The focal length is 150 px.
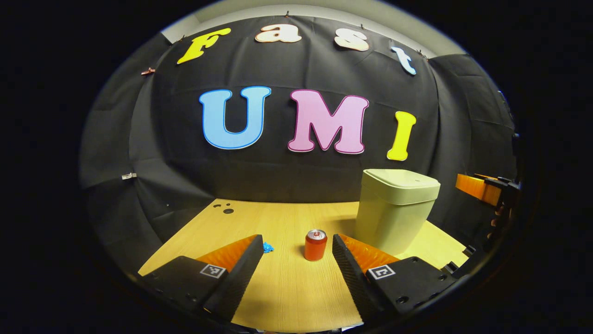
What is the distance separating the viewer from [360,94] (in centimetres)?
57.0

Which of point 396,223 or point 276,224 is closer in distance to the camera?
point 396,223

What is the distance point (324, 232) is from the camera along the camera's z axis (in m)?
0.389

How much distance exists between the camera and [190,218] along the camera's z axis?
0.649 meters

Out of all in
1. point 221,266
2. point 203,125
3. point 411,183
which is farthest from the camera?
point 203,125

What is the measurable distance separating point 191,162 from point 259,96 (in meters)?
0.485

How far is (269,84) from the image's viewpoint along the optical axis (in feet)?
1.785

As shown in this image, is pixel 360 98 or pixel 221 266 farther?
pixel 360 98

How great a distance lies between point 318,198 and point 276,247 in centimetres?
37.2

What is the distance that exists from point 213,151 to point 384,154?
84.1 centimetres

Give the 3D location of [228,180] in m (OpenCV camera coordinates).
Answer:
(-0.342, 0.057, 0.681)

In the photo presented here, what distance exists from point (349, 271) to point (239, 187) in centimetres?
69.9

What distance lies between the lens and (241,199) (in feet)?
2.419

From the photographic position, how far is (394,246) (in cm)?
31.6

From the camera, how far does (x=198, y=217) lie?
545 mm

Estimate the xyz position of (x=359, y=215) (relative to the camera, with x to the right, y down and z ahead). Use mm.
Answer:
(213, 174, 453)

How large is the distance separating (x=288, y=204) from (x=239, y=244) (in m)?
0.652

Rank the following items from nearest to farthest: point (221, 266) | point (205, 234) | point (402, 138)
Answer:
1. point (221, 266)
2. point (205, 234)
3. point (402, 138)

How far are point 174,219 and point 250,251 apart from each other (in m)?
0.821

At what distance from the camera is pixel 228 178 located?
2.225ft

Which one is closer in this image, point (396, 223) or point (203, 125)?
point (396, 223)

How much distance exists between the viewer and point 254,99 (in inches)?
21.83

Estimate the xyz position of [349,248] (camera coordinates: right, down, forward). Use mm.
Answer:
(48, 81, 112)
